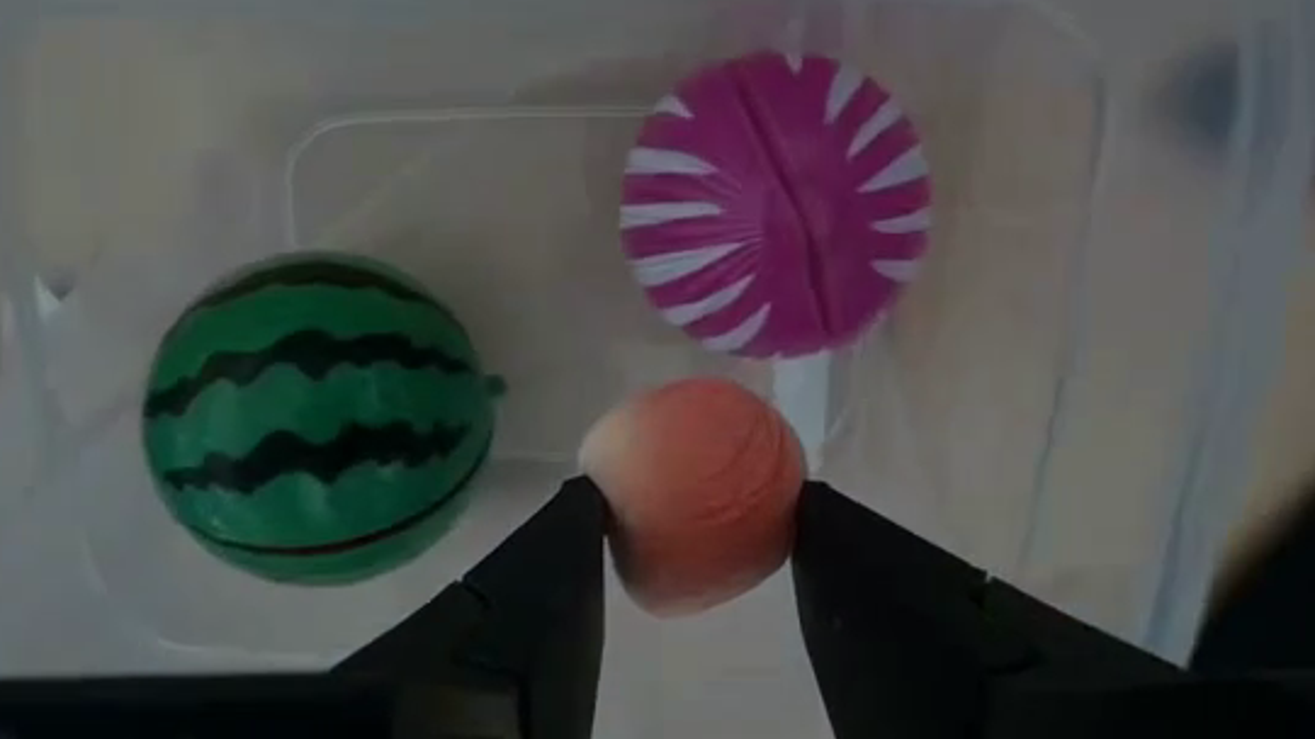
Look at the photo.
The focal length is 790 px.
Q1. Now determine: the watermelon ball at (322, 416) or the tupperware at (1209, 307), which is farther from the camera?
(A) the watermelon ball (B) the tupperware
A1. (B) the tupperware

Q2. would the watermelon ball at (322, 416) be more than 0.09 m across
(A) Yes (B) No
A2. (B) No

